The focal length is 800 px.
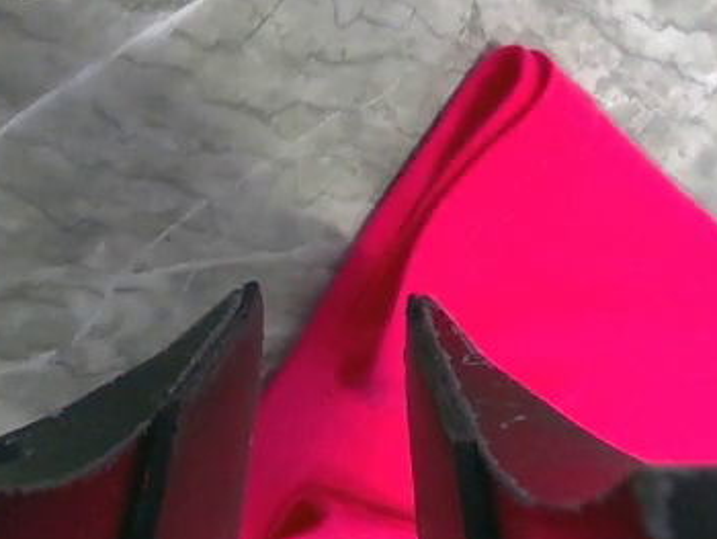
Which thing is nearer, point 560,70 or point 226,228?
point 226,228

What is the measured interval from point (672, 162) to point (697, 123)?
12mm

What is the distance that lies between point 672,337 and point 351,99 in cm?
13.0

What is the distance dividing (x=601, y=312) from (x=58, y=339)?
0.454 feet

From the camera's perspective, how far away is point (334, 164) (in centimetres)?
16.9

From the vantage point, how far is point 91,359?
6.33 inches

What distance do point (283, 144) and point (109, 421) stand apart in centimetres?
8.7

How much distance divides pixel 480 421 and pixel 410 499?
13.2cm

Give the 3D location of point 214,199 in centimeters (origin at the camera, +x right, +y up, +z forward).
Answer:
(-2.9, 1.4, 16.0)

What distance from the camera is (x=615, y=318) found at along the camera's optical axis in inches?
8.74

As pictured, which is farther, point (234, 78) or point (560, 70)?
point (560, 70)

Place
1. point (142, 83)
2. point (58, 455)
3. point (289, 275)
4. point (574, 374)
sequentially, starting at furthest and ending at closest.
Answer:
1. point (574, 374)
2. point (289, 275)
3. point (142, 83)
4. point (58, 455)

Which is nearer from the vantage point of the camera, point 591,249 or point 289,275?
point 289,275

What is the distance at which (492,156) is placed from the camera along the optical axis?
184mm

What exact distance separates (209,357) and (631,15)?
0.462 ft

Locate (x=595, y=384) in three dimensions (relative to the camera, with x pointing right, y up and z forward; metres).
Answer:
(0.067, -0.032, 0.229)

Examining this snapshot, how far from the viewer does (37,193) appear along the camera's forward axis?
0.474 feet

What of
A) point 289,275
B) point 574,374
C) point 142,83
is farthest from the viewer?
point 574,374

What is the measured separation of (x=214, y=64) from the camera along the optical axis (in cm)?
15.0

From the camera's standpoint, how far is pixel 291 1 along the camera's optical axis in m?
0.152

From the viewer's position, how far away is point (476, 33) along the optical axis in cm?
17.3

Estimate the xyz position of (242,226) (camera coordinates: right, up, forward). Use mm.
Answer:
(-24, 9, 165)

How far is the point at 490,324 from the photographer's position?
20.2cm
